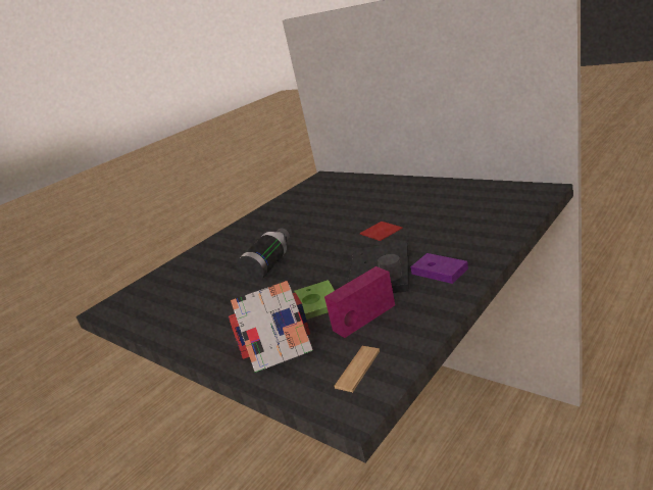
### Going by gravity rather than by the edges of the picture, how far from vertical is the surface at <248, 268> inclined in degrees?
About 0°.

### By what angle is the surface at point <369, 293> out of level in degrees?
About 90°.

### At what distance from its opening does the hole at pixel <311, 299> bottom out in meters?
About 0.01 m.

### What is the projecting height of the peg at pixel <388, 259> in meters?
About 0.03 m.

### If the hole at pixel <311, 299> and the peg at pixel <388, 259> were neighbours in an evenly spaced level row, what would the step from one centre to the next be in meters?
About 0.14 m.

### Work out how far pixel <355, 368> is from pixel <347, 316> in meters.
About 0.11 m.

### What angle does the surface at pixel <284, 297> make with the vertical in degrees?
About 37°.

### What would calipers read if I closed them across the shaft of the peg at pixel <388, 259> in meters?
About 0.04 m.

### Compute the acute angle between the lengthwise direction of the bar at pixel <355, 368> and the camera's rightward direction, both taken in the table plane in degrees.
About 61°.

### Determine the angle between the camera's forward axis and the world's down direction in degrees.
About 65°.

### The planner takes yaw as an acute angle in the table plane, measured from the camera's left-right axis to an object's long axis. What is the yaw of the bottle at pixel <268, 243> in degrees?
About 68°.

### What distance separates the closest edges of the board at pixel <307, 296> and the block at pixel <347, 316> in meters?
About 0.04 m.

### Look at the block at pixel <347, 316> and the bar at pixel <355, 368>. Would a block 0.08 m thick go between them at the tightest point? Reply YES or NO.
NO.

